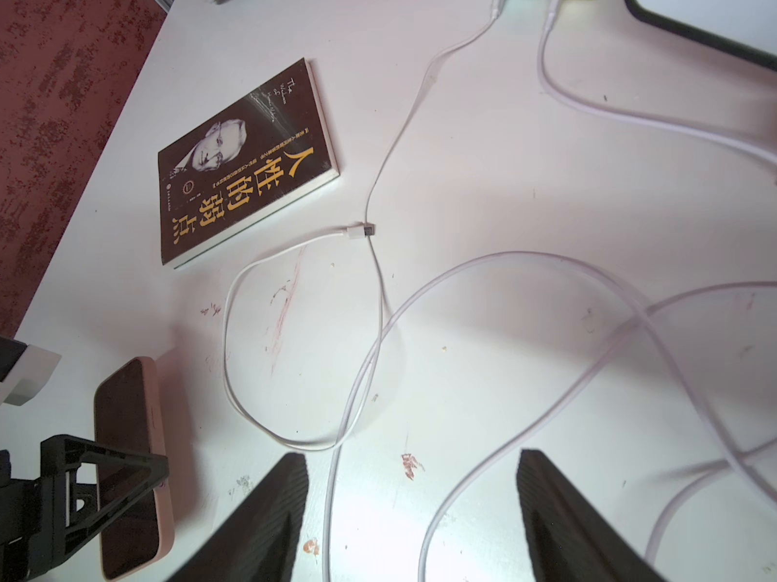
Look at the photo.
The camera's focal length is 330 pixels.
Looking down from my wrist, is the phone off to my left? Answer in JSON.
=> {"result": true}
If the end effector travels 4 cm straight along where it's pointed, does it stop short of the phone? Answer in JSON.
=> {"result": true}
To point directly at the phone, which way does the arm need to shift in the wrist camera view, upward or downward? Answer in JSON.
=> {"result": "down"}
